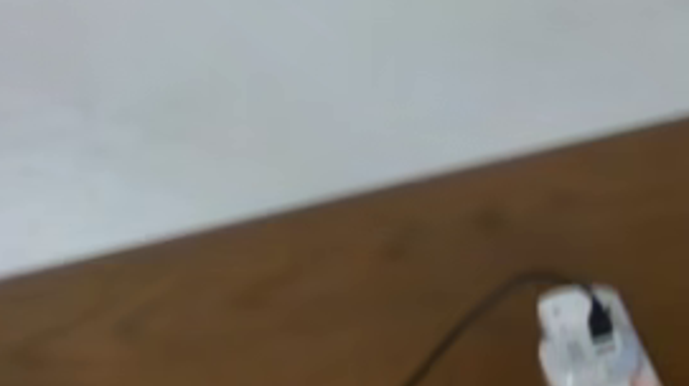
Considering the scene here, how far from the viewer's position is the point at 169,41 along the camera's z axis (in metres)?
0.721

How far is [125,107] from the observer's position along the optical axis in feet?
2.475

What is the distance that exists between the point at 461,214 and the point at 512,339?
0.161 meters

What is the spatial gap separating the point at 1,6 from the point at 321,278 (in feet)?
1.089

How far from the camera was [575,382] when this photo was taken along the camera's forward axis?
0.553 metres

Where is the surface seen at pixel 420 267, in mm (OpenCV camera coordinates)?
(71, 68, 748)

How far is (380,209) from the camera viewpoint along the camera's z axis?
819 mm

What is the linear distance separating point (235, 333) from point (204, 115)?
19.4 centimetres

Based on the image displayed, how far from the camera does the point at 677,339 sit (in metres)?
0.615

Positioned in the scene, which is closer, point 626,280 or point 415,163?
point 626,280

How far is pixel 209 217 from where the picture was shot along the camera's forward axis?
83.7 centimetres

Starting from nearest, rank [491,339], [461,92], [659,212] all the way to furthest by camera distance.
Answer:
[491,339] → [659,212] → [461,92]

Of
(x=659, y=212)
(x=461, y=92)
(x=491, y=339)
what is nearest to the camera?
(x=491, y=339)

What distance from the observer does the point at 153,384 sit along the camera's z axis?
0.731m

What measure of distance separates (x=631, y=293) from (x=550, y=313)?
0.081 metres

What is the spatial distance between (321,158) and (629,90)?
0.310 meters

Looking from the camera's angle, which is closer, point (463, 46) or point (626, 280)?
point (626, 280)

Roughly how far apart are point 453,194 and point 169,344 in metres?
0.295

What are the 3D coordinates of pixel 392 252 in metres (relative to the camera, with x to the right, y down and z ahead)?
(0.047, 0.056, 0.772)

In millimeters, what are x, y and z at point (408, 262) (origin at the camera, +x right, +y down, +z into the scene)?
(60, 64, 756)

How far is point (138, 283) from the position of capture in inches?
32.65

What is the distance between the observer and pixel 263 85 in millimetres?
752

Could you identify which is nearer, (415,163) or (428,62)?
(428,62)
